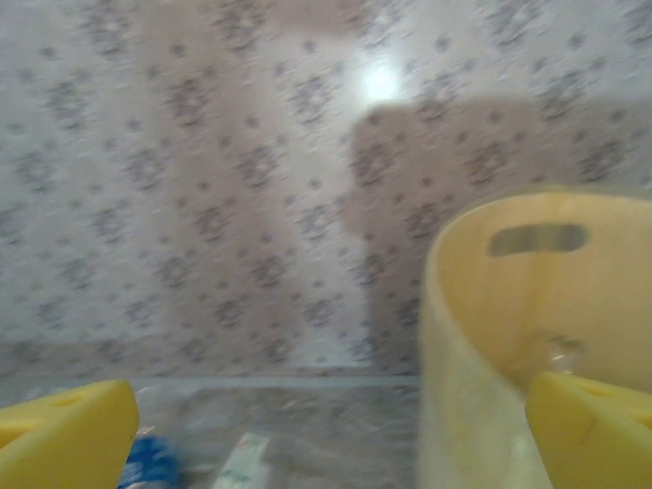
<question>So how far away from us is pixel column 263, row 103 in this picture? (in inches)</question>
<answer>14.6</answer>
<question>Say the depth of pixel column 324, row 239. (in inches)</question>
<answer>17.6</answer>
<question>Quick check: how far is pixel column 338, row 102 from pixel column 590, row 395? (in inches)</question>
<answer>13.3</answer>
<question>Of pixel column 351, row 203 and pixel column 160, row 413, which lies nearer to the camera?</question>
<answer>pixel column 351, row 203</answer>
<question>Compute the depth of pixel column 218, row 197 in camera coordinates. (in inches)</question>
<answer>16.6</answer>
<question>distance camera pixel column 590, row 395
(in inches)</question>
<answer>3.0</answer>
<question>Does pixel column 338, row 102 fall at a range of less than 30 inches from the camera? True or false?</question>
<answer>True.</answer>
